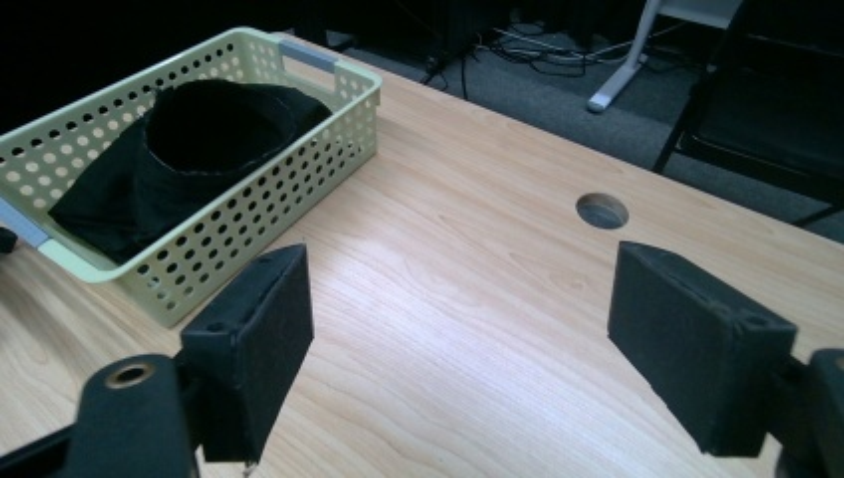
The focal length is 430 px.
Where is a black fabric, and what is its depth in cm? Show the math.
Location: (221, 124)
Edge pixels: (68, 229), (272, 85)
Size in pixels = sqrt((272 - 68)^2 + (229 - 85)^2) = 250 px
True size: about 22.5 cm
Distance from the camera = focal length * true size / size in pixels = 430 * 22.5 / 250 = 38.7 cm
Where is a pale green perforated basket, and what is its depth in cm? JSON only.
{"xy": [178, 273], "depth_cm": 31.0}
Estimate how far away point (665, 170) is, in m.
1.427
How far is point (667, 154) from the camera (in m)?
0.995
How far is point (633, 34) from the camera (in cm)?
189.7
